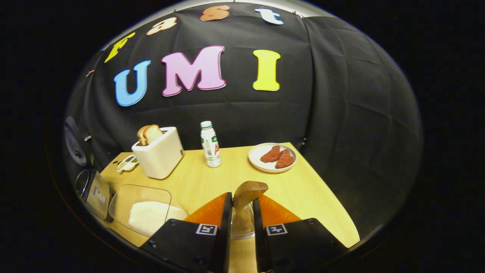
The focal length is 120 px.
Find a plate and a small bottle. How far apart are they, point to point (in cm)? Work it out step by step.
Plate: at (260, 149), depth ≈ 56.3 cm
Small bottle: at (207, 133), depth ≈ 42.1 cm
Offset across the image ≈ 21.9 cm
Depth offset = 56.3 − 42.1 = 14.2 cm
Straight-line distance = √(offset across the image² + depth offset²) = √(21.9² + 14.2²) = 26.1 cm
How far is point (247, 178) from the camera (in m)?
0.405
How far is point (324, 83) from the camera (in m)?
0.593
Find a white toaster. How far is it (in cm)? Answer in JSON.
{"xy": [159, 156], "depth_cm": 36.3}
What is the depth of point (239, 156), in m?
0.549
